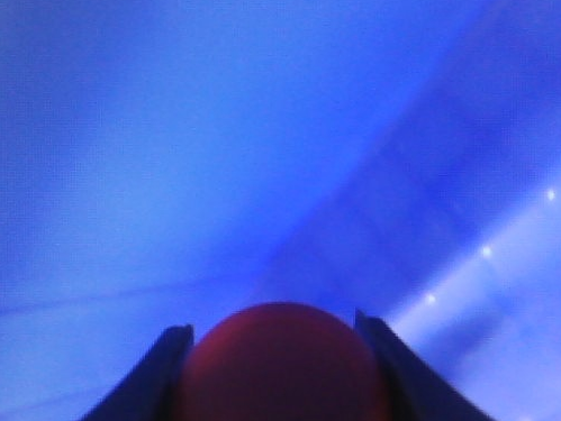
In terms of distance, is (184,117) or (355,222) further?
(355,222)

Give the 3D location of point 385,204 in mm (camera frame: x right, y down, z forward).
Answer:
(33, -2, 174)

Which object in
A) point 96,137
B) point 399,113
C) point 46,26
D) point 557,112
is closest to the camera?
point 46,26

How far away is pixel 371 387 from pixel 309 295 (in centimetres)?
10.5

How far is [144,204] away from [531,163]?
0.10m

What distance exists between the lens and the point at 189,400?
89mm

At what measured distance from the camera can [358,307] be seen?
18.1 cm

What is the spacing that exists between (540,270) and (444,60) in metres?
0.06

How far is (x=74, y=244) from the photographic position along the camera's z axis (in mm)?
136

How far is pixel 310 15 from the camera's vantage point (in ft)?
0.38

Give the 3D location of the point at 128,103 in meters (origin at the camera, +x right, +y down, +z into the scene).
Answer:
(-0.030, -0.021, 0.110)

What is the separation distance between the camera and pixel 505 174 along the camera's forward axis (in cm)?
15.0

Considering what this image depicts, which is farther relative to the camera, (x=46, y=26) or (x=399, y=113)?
(x=399, y=113)

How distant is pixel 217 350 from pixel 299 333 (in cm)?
1.4

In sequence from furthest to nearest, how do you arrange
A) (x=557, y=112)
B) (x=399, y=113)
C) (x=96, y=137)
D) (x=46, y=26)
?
(x=399, y=113), (x=557, y=112), (x=96, y=137), (x=46, y=26)

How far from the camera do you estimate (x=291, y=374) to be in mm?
91

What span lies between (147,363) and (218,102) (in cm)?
5.8

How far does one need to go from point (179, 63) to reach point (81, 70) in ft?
0.06

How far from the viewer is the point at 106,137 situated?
0.11 meters

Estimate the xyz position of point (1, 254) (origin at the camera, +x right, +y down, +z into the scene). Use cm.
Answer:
(-6.4, 1.0, 12.6)

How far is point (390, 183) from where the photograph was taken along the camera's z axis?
6.78 inches

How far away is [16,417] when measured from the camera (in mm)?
195

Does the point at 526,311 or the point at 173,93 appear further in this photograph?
the point at 526,311
